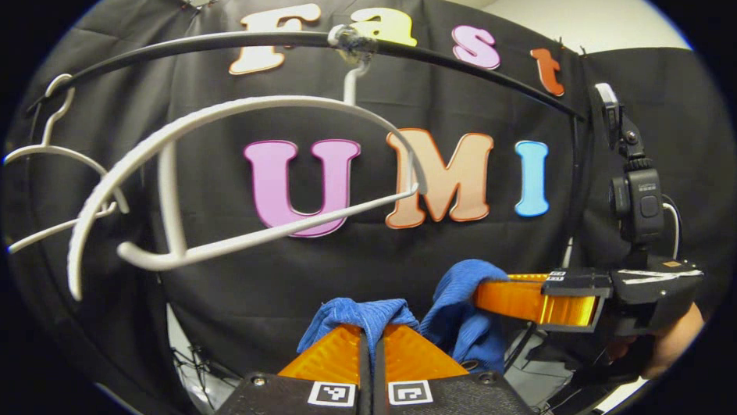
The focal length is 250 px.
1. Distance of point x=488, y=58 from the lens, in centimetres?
Roughly 65.9 cm
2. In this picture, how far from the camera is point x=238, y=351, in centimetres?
Roughly 62.1 cm
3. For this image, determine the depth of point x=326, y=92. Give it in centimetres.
Roughly 60.2 cm
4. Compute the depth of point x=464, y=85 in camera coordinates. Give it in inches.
Roughly 25.1 in
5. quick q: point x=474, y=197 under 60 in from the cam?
Yes
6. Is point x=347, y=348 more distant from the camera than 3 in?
Yes
